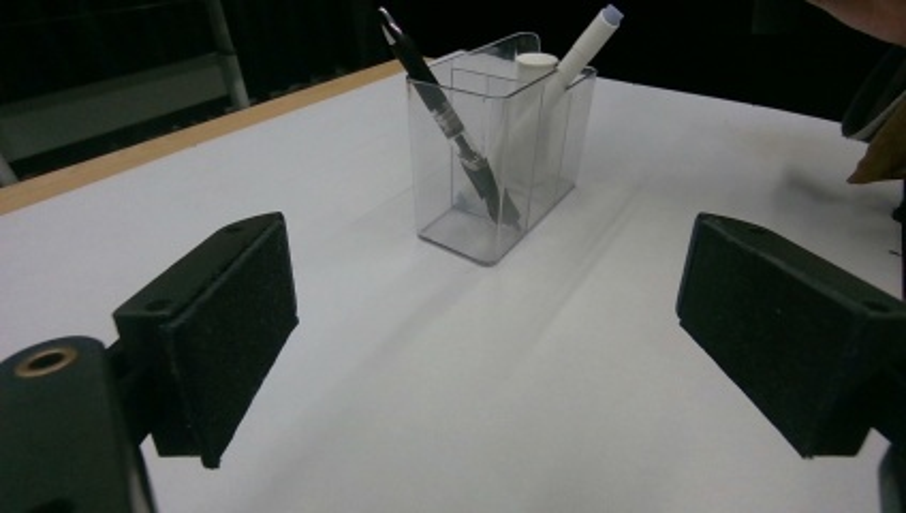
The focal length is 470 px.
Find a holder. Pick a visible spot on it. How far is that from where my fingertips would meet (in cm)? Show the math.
Where the fingertips would meet: pixel (473, 236), depth ~ 10.8 cm
Holder: pixel (498, 150), depth ~ 23.3 cm
Forward = object depth - fingertip depth = 23.3 - 10.8 = 12.5 cm
Right of the fingertips ~ 1.8 cm
Down from the fingertips ~ -4.8 cm
Distance = sqrt(forward**2 + right**2 + down**2) = sqrt(12.5**2 + 1.8**2 + (-4.8)**2) = 13.5 cm
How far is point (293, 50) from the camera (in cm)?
225.2
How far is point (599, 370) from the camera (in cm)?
21.6
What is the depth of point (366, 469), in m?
0.180
